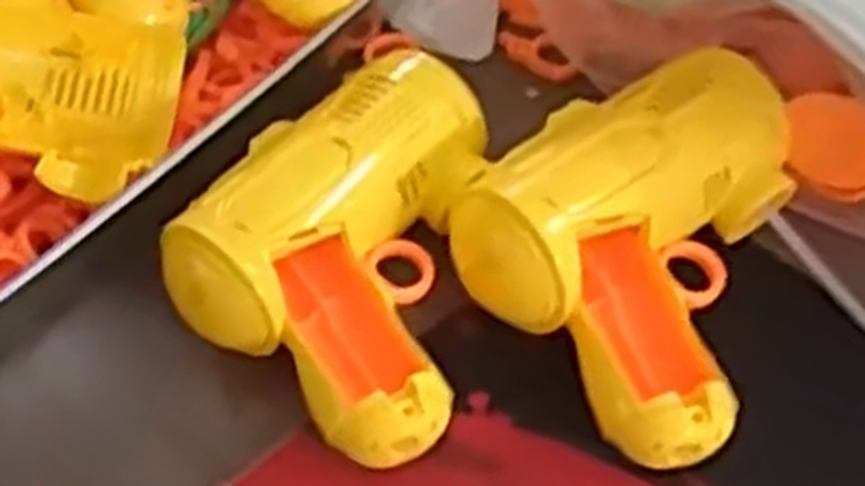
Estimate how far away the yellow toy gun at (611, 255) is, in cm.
46.1
